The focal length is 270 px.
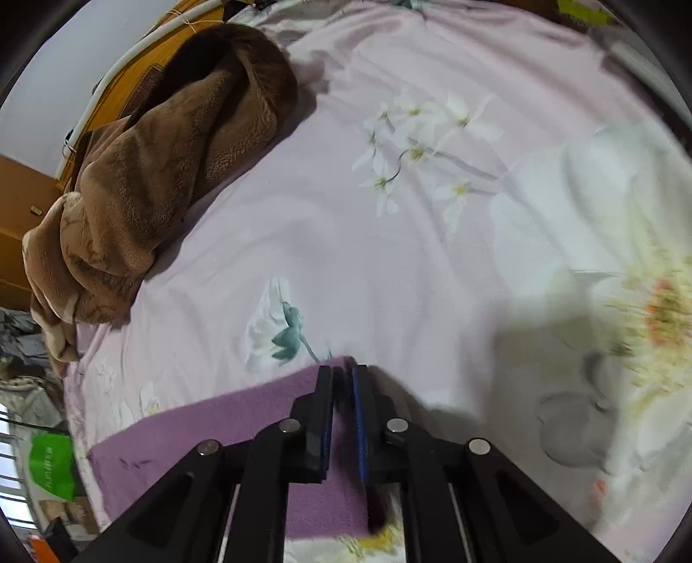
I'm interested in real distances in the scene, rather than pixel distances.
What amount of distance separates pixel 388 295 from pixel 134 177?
0.258 metres

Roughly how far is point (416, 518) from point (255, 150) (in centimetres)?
26.6

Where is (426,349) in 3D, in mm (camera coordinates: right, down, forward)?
(37, 22, 116)

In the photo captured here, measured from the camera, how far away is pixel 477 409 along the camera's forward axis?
3.85 inches

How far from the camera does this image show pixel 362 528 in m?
0.099

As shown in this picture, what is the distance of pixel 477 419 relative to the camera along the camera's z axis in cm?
9.7

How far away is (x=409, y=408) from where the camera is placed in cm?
11.4

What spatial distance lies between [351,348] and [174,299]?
209mm

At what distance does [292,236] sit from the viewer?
6.83 inches

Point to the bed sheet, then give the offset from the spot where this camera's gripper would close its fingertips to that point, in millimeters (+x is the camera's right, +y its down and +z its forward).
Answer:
(389, 260), offset (22, -57, 6)

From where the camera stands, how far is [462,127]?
119mm

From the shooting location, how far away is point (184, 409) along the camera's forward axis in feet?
0.594

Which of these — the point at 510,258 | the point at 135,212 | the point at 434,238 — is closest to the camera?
the point at 510,258

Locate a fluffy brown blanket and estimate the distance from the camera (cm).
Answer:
(164, 173), 18.8 cm

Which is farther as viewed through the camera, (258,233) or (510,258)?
(258,233)

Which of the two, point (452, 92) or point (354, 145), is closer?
point (452, 92)

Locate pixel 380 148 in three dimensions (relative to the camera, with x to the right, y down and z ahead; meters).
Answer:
(0.023, -0.099, 0.152)

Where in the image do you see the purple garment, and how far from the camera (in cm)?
[242, 429], 14.6 cm

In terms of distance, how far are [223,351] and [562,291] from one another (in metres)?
0.212

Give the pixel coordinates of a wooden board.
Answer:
(130, 87)

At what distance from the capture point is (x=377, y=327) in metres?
0.131
